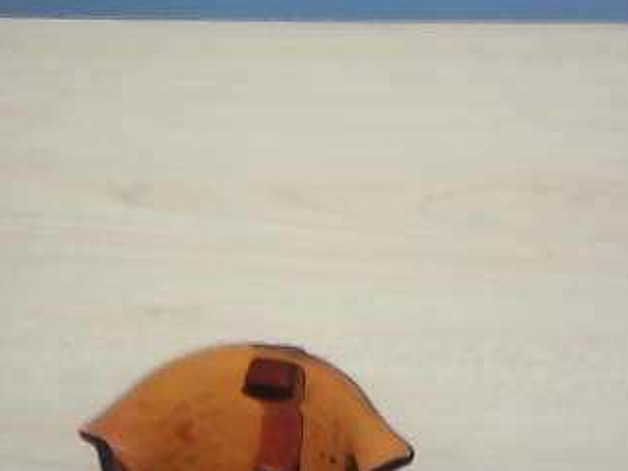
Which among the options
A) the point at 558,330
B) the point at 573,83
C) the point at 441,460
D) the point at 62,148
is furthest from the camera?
the point at 573,83

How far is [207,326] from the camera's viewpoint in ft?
1.03

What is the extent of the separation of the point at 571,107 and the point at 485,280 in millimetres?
152

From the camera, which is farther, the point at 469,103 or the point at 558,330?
the point at 469,103

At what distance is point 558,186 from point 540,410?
0.14m

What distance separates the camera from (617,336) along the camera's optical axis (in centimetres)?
30.7

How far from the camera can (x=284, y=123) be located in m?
0.44

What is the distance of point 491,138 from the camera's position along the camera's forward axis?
42.3 centimetres

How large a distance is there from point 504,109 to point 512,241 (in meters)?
0.11

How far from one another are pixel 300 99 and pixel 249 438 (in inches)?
10.43

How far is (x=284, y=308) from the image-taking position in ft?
1.05

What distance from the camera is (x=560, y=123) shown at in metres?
0.43

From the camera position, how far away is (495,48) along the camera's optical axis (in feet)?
1.67

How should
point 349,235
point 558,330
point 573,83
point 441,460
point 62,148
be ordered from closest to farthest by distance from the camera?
point 441,460 < point 558,330 < point 349,235 < point 62,148 < point 573,83

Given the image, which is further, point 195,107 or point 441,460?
point 195,107

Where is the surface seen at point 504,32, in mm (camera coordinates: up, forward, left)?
(115, 524, -108)

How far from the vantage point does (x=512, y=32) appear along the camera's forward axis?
0.52m

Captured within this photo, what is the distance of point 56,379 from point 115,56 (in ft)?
0.86

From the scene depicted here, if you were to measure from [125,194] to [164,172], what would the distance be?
0.02 metres

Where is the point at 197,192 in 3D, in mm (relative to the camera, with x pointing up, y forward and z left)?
(19, 388, 50)

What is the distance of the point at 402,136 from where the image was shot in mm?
426

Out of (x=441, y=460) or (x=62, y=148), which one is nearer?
(x=441, y=460)

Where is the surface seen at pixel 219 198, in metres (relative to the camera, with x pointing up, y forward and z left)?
(0.016, 0.383, 0.040)
